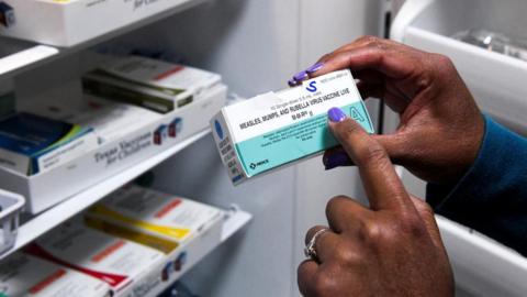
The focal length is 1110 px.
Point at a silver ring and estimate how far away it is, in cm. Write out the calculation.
Pixel: (312, 244)
Edge pixels: (306, 256), (323, 228)
Size in pixels = sqrt((323 - 306)^2 + (256 - 228)^2) = 33 px
Actual size ≈ 2.0 cm
Depth = focal length * actual size / size in pixels = 1110 * 2.0 / 33 = 67.3 cm
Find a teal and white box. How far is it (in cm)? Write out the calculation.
Pixel: (284, 124)
Edge pixels: (220, 152), (359, 94)
Size in pixels = sqrt((359 - 220)^2 + (152 - 94)^2) = 151 px
Actual size ≈ 9.6 cm
Depth = focal length * actual size / size in pixels = 1110 * 9.6 / 151 = 70.6 cm
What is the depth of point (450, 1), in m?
0.941
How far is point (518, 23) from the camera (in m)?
0.928
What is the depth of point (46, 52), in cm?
79.7
